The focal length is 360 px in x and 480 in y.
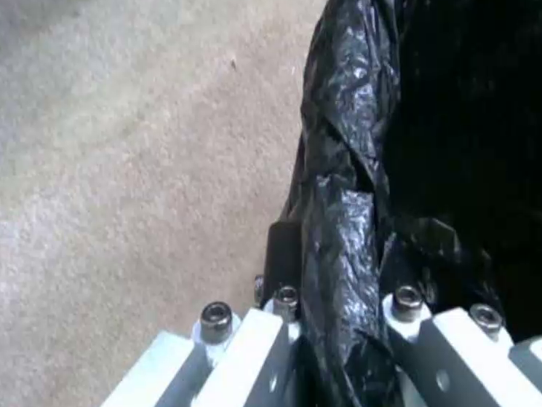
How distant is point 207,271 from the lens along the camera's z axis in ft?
1.004

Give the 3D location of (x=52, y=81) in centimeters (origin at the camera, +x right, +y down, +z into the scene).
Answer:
(-20.0, -8.4, 34.0)

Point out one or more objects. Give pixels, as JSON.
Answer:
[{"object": "bin", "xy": [501, 132]}]

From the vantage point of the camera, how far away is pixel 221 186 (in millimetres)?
331

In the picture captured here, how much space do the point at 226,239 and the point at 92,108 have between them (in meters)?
0.155

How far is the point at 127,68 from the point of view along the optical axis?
1.168 ft

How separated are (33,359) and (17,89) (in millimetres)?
181

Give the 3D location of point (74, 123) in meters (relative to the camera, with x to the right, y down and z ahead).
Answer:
(-0.176, -0.054, 0.332)

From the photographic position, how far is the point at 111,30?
366 mm

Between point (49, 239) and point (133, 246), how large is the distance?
65mm

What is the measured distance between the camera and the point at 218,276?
0.305m

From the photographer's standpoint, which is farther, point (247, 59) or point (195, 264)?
point (247, 59)

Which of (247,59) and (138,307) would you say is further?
(247,59)

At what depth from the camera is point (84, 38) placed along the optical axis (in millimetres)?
359

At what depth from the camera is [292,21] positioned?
1.335ft

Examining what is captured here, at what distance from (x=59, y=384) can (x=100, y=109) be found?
180 millimetres

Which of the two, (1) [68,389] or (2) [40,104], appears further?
(2) [40,104]

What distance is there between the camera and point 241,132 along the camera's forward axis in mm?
352
